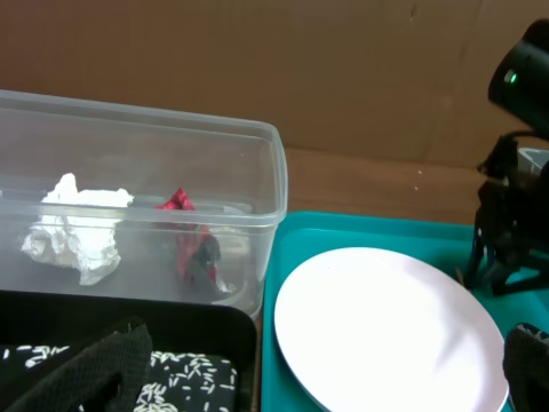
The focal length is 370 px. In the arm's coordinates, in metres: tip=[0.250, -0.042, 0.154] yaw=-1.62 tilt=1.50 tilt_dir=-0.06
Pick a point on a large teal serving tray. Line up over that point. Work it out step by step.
Large teal serving tray: at (313, 234)
Spot straight below the gripper: below the image
Error right in the image ≈ 0.014 m
Error up in the image ≈ 0.278 m
Image right, in the arm's axes = (cos(yaw), sin(yaw)) = (cos(-1.62), sin(-1.62)) = (-0.049, -0.999)
Image up, in the arm's axes = (-sin(yaw), cos(yaw)) = (0.999, -0.049)
Move = error right · image right + error up · image up = 0.014 · (-0.049, -0.999) + 0.278 · (0.999, -0.049) = (0.277, -0.028) m
Goal = tip + move = (0.250, -0.042) + (0.277, -0.028) = (0.527, -0.070) m
Length of the move = √(0.277² + (-0.028)²) = 0.278 m
Lined up to begin with (within 0.02 m)? 0.278 ≥ 0.02, so no
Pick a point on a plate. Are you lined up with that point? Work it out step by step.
Plate: at (390, 341)
Spot straight below the gripper: below the image
Error right in the image ≈ 0.081 m
Error up in the image ≈ 0.138 m
Image right, in the arm's axes = (cos(yaw), sin(yaw)) = (cos(-1.62), sin(-1.62)) = (-0.049, -0.999)
Image up, in the arm's axes = (-sin(yaw), cos(yaw)) = (0.999, -0.049)
Move = error right · image right + error up · image up = 0.081 · (-0.049, -0.999) + 0.138 · (0.999, -0.049) = (0.134, -0.088) m
Goal = tip + move = (0.250, -0.042) + (0.134, -0.088) = (0.384, -0.130) m
Length of the move = √(0.134² + (-0.088)²) = 0.160 m
Lined up (within 0.02 m)? 0.160 ≥ 0.02, so no
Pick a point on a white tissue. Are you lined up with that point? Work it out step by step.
White tissue: at (70, 242)
Spot straight below the gripper: below the image
Error right in the image ≈ -0.152 m
Error up in the image ≈ 0.129 m
Image right, in the arm's axes = (cos(yaw), sin(yaw)) = (cos(-1.62), sin(-1.62)) = (-0.049, -0.999)
Image up, in the arm's axes = (-sin(yaw), cos(yaw)) = (0.999, -0.049)
Move = error right · image right + error up · image up = -0.152 · (-0.049, -0.999) + 0.129 · (0.999, -0.049) = (0.136, 0.146) m
Goal = tip + move = (0.250, -0.042) + (0.136, 0.146) = (0.386, 0.104) m
Length of the move = √(0.136² + 0.146²) = 0.200 m
Lined up (within 0.02 m)? 0.200 ≥ 0.02, so no
